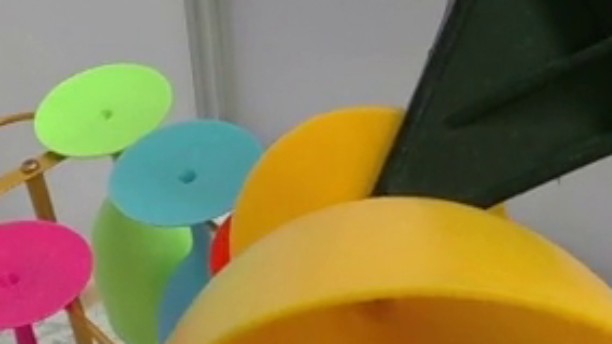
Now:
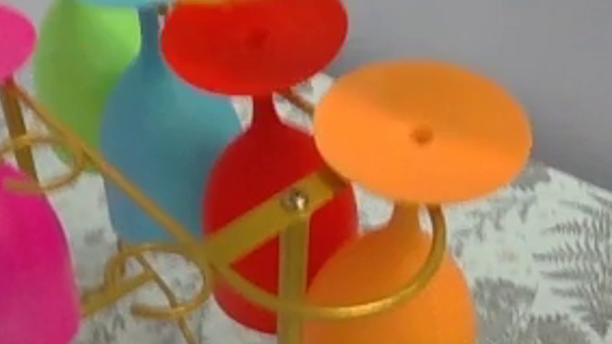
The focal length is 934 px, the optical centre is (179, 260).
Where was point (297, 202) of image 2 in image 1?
out of view
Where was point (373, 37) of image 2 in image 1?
hidden
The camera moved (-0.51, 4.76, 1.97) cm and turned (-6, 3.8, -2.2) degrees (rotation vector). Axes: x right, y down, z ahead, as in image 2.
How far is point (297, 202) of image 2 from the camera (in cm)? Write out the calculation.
In image 1: out of view, so can't triangulate
Depth ≈ 31.9 cm
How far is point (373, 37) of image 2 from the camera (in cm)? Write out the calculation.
In image 1: hidden, so can't triangulate
Depth ≈ 88.9 cm
